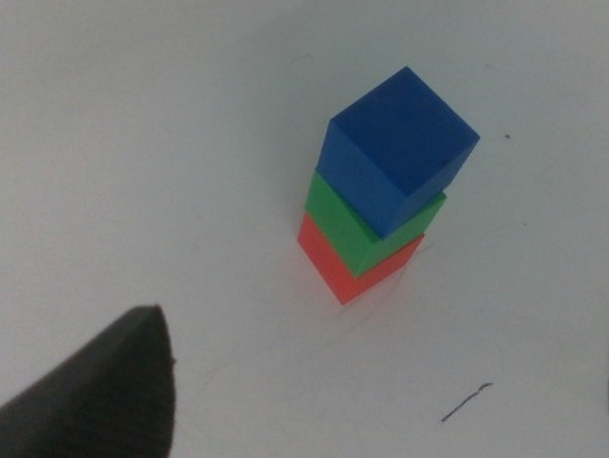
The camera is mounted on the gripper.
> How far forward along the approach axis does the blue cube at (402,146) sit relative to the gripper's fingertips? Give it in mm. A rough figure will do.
The gripper's remaining advance to be level with the blue cube at (402,146) is 203 mm.
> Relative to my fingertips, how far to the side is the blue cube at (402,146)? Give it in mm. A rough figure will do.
The side offset from the fingertips to the blue cube at (402,146) works out to 10 mm to the right.
